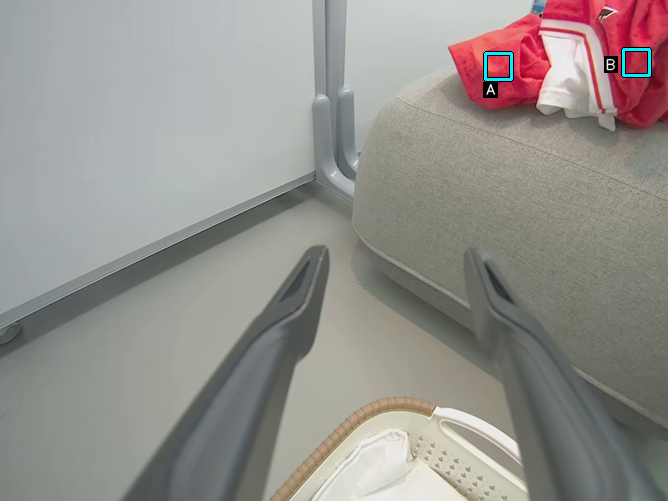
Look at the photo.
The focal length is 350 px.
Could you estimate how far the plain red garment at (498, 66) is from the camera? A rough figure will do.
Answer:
About 0.33 meters.
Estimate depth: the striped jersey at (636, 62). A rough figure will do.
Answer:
About 0.28 meters.
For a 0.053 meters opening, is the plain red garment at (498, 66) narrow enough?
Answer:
No.
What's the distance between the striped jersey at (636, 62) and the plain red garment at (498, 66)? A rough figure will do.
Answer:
About 0.12 meters.
